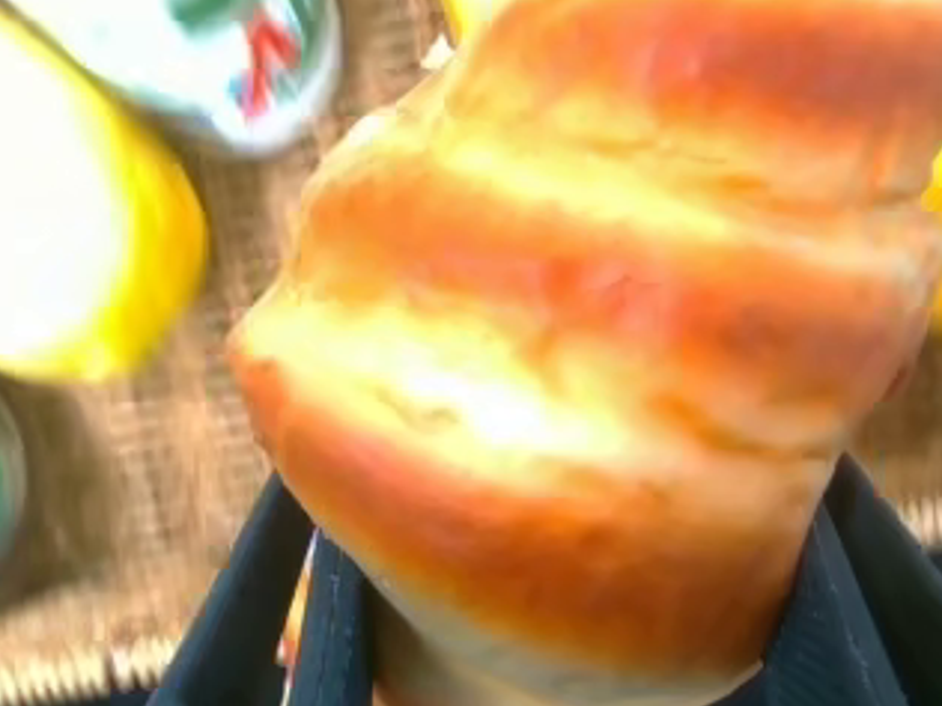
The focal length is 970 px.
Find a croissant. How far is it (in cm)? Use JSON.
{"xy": [582, 332], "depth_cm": 8.0}
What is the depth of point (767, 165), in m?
0.079
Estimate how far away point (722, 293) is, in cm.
7.8
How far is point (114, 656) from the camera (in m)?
0.183
